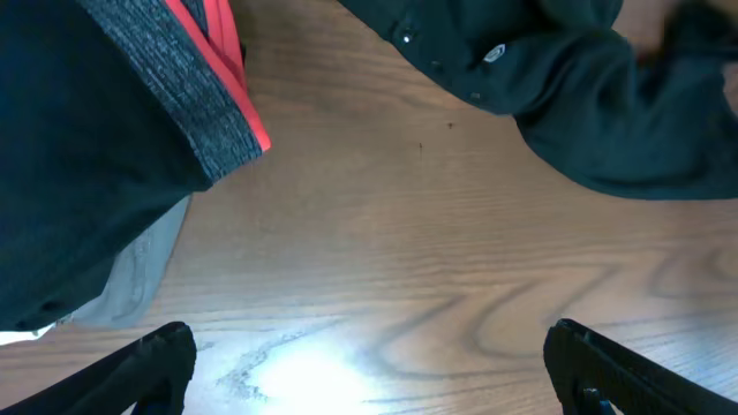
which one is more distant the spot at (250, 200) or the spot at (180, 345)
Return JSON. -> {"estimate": "spot at (250, 200)"}
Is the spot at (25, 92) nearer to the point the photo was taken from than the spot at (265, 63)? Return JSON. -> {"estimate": true}
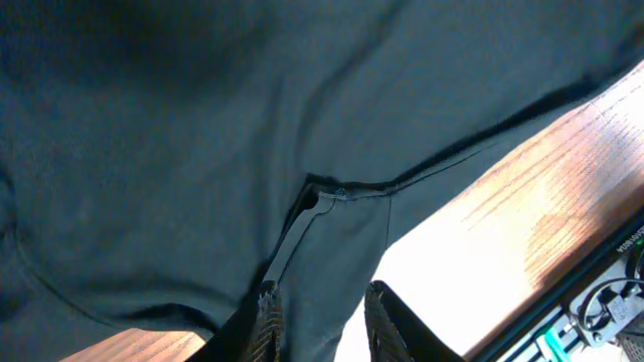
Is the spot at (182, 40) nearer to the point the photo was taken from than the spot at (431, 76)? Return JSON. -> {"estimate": true}
